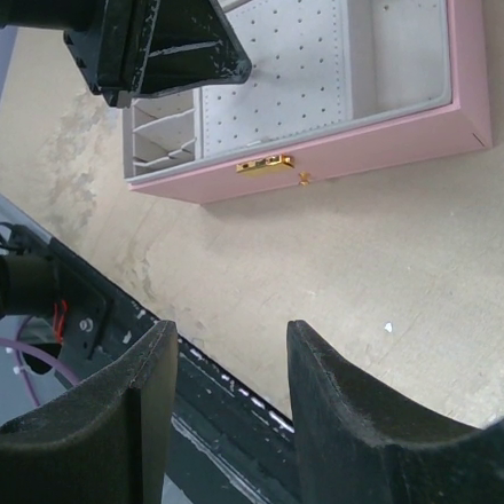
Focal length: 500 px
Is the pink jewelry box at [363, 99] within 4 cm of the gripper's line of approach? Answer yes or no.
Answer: No
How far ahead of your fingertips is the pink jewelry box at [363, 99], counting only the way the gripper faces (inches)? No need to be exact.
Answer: 6
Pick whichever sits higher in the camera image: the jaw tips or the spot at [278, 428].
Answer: The jaw tips
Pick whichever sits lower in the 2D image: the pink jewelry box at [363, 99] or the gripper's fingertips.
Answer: The gripper's fingertips
